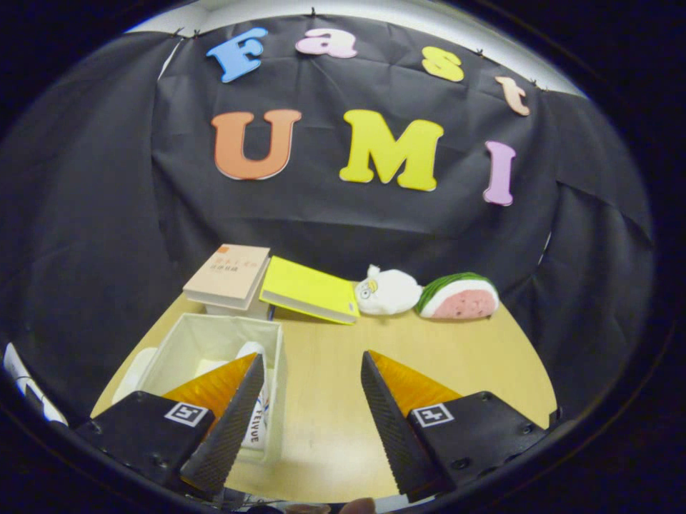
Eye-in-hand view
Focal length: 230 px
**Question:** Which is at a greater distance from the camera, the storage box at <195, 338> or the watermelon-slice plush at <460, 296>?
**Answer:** The watermelon-slice plush

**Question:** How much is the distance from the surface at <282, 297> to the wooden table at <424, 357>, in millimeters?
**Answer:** 378 mm

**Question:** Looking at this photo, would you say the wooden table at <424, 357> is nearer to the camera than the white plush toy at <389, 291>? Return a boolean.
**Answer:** True

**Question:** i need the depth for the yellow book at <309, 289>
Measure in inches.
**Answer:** 22.4 in

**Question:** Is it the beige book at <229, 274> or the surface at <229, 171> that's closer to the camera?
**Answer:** The beige book at <229, 274>

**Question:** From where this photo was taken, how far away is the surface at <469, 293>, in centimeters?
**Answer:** 57.9 cm

